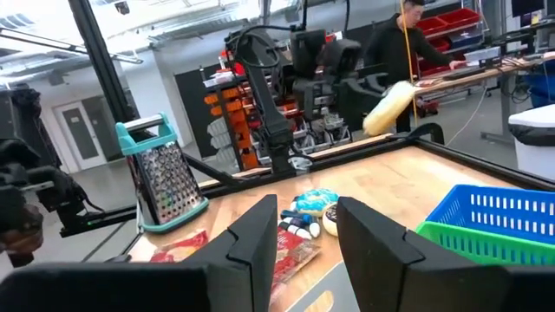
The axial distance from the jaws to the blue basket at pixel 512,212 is 205 mm.
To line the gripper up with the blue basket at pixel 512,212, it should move 282 mm right and 130 mm down.
